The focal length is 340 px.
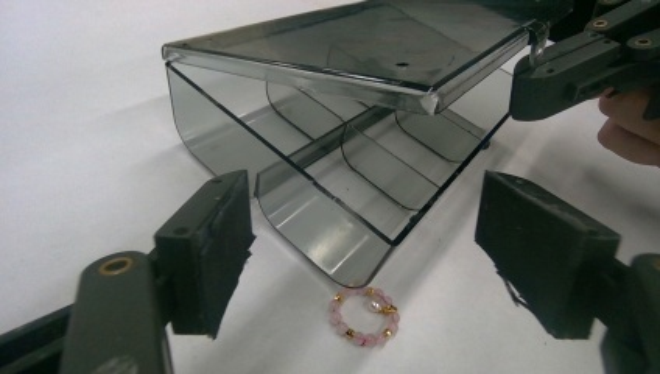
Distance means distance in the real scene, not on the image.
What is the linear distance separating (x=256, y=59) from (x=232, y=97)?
0.182 feet

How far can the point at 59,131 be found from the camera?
16.4 centimetres

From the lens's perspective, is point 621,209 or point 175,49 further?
point 621,209

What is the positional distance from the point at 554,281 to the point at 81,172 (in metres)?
0.180

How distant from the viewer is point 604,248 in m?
0.059

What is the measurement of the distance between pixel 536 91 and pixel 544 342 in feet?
0.358

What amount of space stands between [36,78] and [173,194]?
112mm

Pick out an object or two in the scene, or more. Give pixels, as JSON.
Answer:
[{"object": "small pink bead ring", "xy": [365, 317]}, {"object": "lid", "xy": [351, 47]}]

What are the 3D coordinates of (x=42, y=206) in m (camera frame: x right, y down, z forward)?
(-0.117, 0.008, 0.137)

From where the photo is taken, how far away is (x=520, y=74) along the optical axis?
0.142 meters

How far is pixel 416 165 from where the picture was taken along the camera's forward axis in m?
0.207

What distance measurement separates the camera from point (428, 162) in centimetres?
21.2

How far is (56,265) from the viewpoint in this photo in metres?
0.123

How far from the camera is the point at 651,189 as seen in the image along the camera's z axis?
0.256 metres

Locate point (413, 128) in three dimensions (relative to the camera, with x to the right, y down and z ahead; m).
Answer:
(0.057, -0.040, 0.233)

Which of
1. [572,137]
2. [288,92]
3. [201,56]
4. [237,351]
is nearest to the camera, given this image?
[237,351]

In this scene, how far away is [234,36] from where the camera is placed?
16.4 centimetres

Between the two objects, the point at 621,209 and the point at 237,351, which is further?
the point at 621,209
